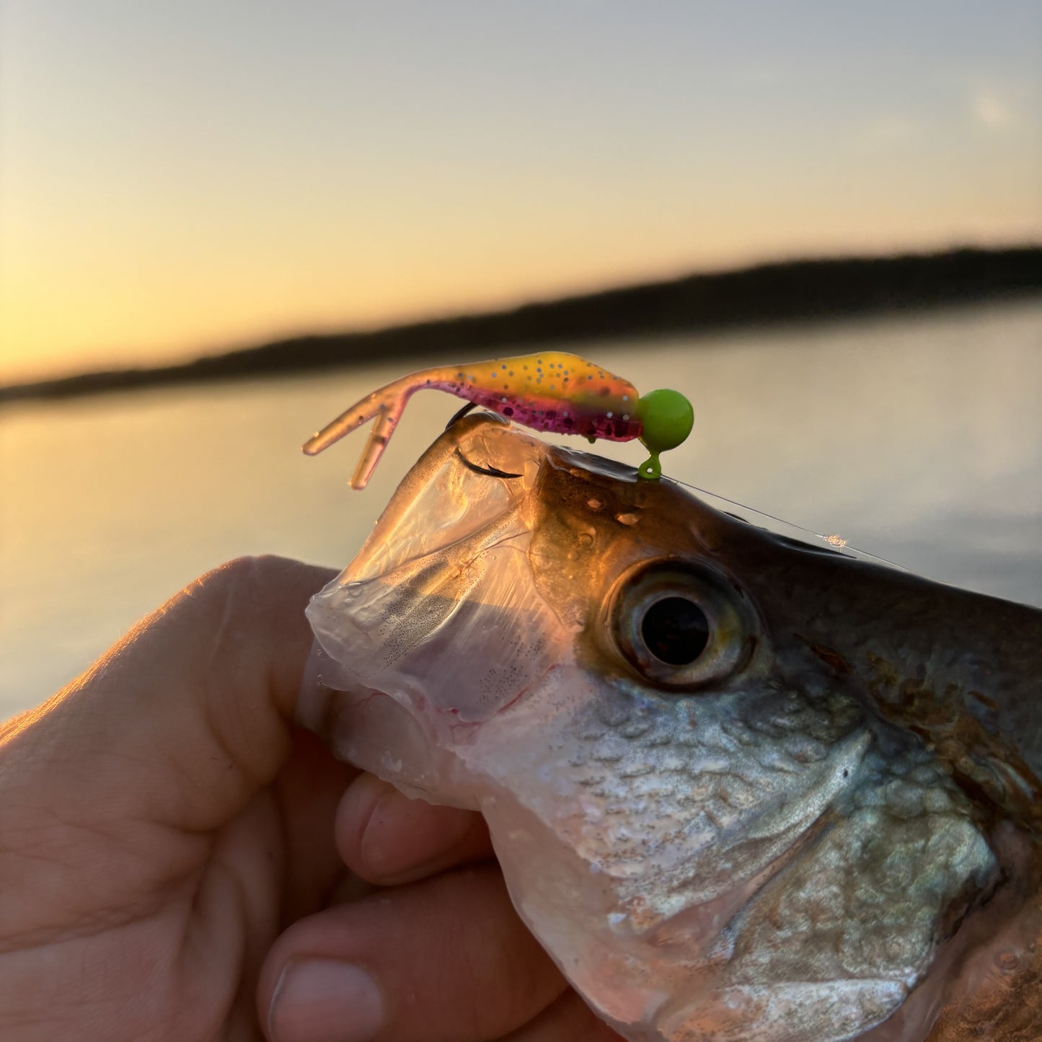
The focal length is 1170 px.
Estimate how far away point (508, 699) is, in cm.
14.3
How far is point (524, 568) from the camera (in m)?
0.148
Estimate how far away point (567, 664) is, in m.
0.143
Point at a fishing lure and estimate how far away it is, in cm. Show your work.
Pixel: (526, 404)
Endpoints: (304, 445), (689, 404)
Size in the image = √((689 - 304)² + (445 - 404)²) = 387 px
True size ≈ 5.0 cm
Depth = focal length · true size / size in the image = 1170 · 5.0 / 387 = 15.1 cm
